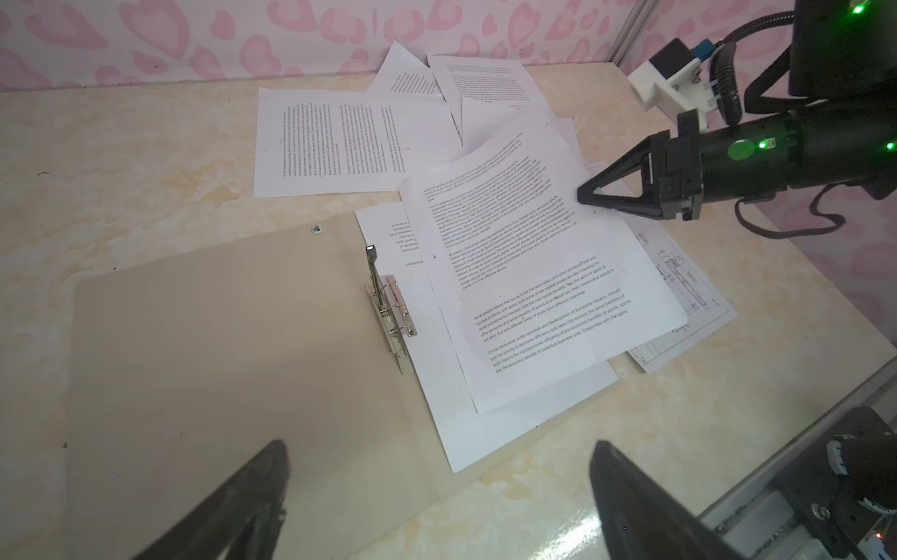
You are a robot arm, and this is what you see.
forward reach from fingertips to the thin beige-grey cardboard folder near (195, 339): 18.3 centimetres
lateral correction for the thin beige-grey cardboard folder near (195, 339): Left
